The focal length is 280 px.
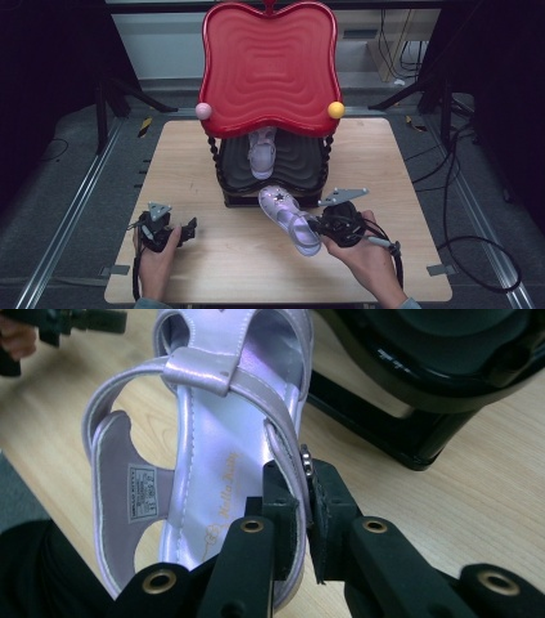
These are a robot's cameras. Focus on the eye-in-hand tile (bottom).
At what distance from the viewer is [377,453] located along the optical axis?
24.8 cm

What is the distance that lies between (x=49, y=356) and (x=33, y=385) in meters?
0.05

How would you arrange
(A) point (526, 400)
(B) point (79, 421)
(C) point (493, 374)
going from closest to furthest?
(C) point (493, 374) < (A) point (526, 400) < (B) point (79, 421)

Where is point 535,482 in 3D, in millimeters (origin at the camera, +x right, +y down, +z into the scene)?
(213, 15, 225)

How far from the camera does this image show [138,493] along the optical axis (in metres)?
0.11

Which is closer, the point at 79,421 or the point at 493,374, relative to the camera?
the point at 493,374

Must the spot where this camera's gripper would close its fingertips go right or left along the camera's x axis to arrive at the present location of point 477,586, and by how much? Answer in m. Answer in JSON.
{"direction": "right", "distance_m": 0.031}

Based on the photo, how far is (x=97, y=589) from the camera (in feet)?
0.95

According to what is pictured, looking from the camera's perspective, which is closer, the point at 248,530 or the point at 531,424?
the point at 248,530

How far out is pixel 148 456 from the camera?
26.7cm

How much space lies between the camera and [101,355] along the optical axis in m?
0.33

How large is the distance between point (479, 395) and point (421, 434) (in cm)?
9.1

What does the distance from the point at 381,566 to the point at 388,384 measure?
0.452ft

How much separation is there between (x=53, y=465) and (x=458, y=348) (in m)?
0.34

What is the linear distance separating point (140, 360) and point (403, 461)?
300 millimetres

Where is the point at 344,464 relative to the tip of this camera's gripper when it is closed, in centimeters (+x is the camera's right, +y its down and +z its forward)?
(5.4, -0.6, 13.4)

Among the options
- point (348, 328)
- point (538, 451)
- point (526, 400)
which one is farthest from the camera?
point (526, 400)

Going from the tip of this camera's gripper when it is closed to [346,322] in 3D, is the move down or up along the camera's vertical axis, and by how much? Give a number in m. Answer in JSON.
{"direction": "up", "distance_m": 0.090}

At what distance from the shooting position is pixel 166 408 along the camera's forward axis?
0.29 meters

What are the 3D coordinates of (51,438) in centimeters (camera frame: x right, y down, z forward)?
(-22.7, -2.6, 28.6)

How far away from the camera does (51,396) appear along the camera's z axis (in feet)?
1.01

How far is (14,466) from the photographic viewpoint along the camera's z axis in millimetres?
275

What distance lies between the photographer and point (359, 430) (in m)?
0.25

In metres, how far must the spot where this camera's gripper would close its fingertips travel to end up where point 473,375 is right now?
0.12

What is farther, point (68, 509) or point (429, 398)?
point (68, 509)

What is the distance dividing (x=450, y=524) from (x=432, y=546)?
24 millimetres

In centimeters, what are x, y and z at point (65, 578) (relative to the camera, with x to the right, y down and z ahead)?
(-22.0, 12.3, 29.6)
